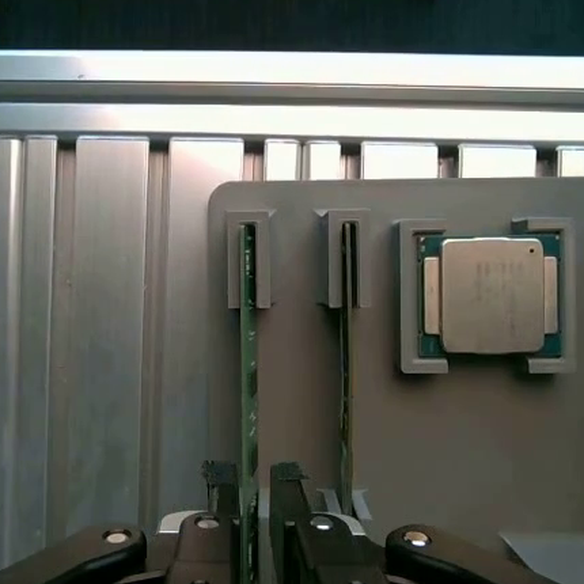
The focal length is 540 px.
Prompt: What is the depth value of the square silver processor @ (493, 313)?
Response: About 19.7 centimetres from the camera.

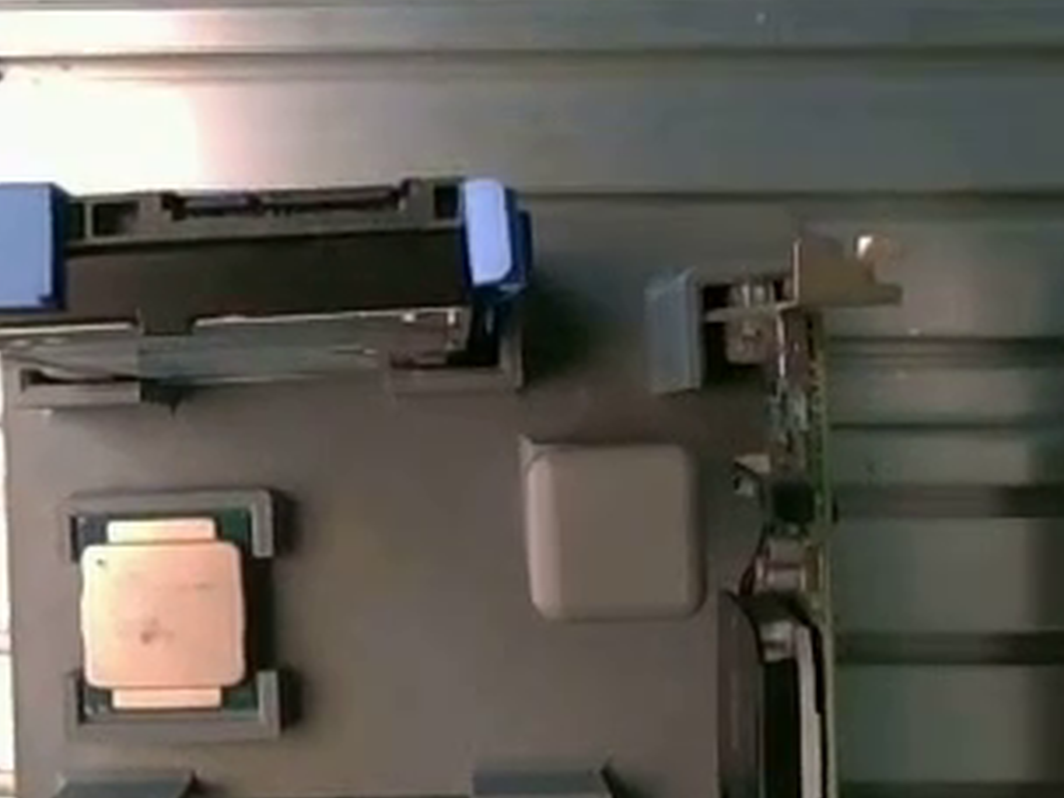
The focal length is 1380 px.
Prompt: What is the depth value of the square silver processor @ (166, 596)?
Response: About 36.1 centimetres from the camera.

